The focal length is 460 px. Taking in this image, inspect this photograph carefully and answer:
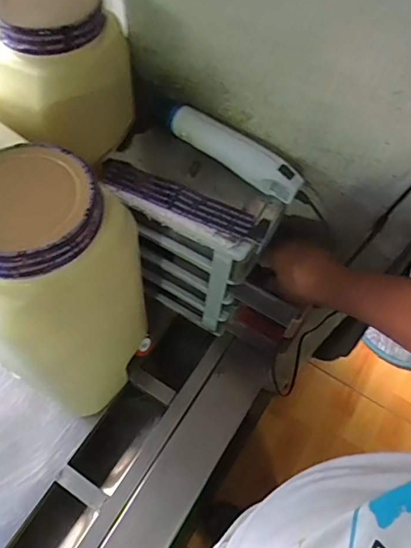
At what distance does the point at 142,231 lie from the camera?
2.007 feet

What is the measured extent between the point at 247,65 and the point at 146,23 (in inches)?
5.23

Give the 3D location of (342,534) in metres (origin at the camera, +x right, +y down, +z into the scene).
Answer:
(0.087, 0.164, 0.292)

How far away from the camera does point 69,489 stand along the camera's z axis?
24.85 inches

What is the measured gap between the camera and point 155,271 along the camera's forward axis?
705 mm

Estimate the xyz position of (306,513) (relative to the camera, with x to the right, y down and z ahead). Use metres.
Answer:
(0.070, 0.166, 0.321)

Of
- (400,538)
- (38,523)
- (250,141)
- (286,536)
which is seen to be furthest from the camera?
(38,523)

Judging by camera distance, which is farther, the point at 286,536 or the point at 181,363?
the point at 181,363

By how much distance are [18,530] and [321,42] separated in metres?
0.693

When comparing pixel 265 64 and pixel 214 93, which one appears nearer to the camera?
pixel 265 64

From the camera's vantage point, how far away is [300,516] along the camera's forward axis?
1.053 ft

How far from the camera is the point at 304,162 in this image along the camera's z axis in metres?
0.583

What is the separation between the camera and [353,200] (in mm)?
580

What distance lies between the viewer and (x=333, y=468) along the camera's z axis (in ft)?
1.247

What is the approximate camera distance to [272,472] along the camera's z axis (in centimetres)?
117.0

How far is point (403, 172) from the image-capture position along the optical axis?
519 millimetres

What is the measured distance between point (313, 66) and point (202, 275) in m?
0.297

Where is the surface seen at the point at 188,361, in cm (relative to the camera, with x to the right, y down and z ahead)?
(-2.8, 14.7, 77.1)

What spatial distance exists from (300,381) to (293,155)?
0.847m

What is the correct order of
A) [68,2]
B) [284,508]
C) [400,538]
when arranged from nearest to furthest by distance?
[400,538] < [284,508] < [68,2]

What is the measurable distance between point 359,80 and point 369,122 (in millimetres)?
53

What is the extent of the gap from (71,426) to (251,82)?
0.527m

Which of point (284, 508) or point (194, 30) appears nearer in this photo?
point (284, 508)
